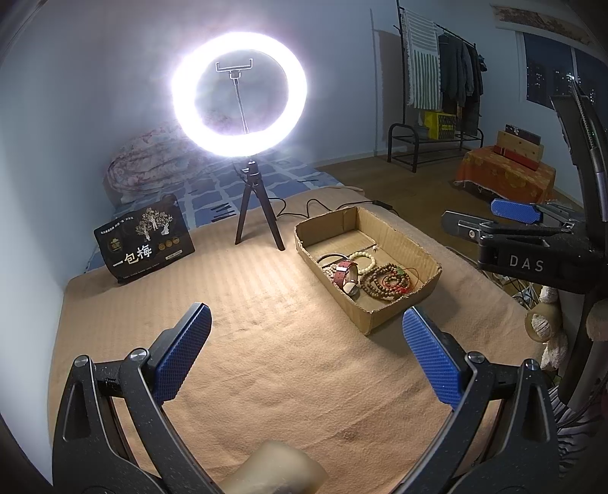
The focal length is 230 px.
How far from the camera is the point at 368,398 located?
245 millimetres

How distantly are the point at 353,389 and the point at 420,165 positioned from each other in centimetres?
211.4

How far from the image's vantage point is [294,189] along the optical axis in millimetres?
821

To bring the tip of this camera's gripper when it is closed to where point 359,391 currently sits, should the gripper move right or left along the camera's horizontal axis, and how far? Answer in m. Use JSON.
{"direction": "right", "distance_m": 0.072}

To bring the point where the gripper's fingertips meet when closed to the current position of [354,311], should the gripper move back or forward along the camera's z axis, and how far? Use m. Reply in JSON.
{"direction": "forward", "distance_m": 0.190}

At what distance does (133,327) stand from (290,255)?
37.6 centimetres

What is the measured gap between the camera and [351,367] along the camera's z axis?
28.7 cm

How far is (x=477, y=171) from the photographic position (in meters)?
1.26

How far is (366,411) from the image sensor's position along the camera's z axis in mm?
231

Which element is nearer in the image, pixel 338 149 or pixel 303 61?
pixel 303 61

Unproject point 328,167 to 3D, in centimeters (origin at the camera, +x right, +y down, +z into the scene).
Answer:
(20.6, -62.0, 194.9)

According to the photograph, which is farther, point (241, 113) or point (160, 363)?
point (241, 113)

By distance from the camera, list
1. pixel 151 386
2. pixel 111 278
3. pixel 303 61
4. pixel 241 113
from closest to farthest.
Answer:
pixel 151 386
pixel 241 113
pixel 111 278
pixel 303 61

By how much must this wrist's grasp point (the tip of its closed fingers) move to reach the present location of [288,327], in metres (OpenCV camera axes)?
(-0.026, 0.105, 0.224)

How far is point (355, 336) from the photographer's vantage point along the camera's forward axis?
329 millimetres

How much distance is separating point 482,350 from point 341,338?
0.786ft

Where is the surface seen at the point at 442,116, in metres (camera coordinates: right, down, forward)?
(1.285, -1.151, 1.696)

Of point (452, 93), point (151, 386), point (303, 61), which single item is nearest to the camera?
point (151, 386)

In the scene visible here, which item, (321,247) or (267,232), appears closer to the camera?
(321,247)

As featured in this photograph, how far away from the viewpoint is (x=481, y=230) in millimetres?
119

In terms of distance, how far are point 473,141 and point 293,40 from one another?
2.57 meters

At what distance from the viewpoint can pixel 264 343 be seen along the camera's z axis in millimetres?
333

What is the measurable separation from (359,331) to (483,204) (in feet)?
5.03

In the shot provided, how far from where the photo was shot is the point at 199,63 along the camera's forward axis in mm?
305

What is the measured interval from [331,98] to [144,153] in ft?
4.93

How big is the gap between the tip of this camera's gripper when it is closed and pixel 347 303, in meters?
0.21

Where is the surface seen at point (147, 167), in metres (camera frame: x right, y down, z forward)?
(-0.781, -0.361, 0.931)
